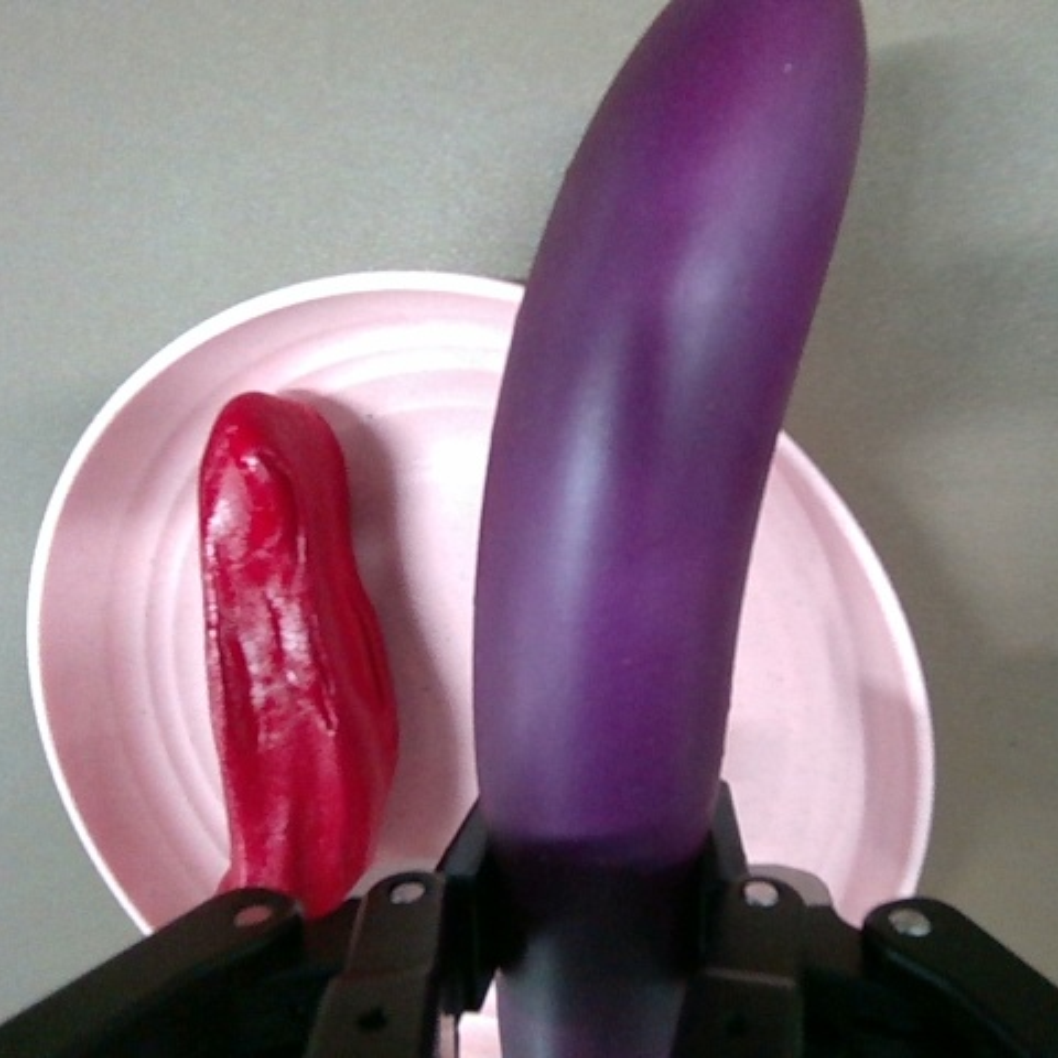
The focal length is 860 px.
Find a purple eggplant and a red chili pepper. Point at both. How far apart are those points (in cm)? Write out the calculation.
Purple eggplant: pixel (684, 254), depth ≈ 9.3 cm
Red chili pepper: pixel (296, 660), depth ≈ 17.2 cm
Gap in the image plane ≈ 9.4 cm
Depth gap = 17.2 - 9.3 = 7.9 cm
Straight-line distance = √(gap in the image plane² + depth gap²) = √(9.4² + 7.9²) = 12.3 cm
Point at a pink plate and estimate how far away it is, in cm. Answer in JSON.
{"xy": [395, 353], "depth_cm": 17.4}
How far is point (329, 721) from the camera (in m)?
0.174
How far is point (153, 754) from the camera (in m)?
0.207
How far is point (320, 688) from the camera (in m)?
0.173
